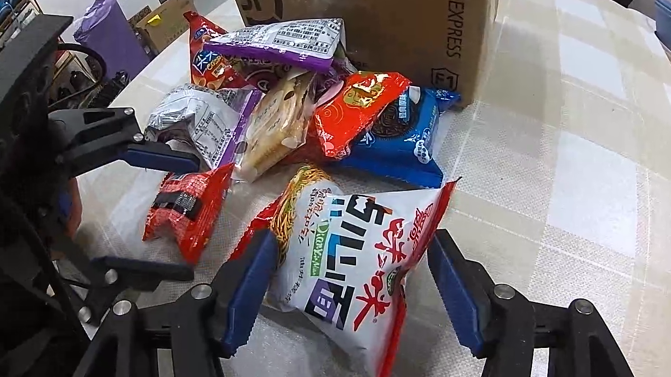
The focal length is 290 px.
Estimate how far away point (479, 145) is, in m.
0.193
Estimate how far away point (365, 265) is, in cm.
9.9
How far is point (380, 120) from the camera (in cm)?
18.3
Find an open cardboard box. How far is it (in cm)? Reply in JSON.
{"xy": [387, 0], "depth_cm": 15.8}
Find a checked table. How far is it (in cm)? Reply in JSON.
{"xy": [577, 166], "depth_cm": 16.8}
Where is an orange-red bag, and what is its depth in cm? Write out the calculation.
Position in the image: (358, 109)
Opposite edges: (338, 92), (373, 124)
Apparent size = sqrt((373 - 338)**2 + (124 - 92)**2) = 47 px
Real size ~ 2.8 cm
Depth = focal length * real size / apparent size = 290 * 2.8 / 47 = 17.3 cm
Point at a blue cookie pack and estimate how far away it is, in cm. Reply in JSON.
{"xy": [401, 138], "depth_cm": 17.3}
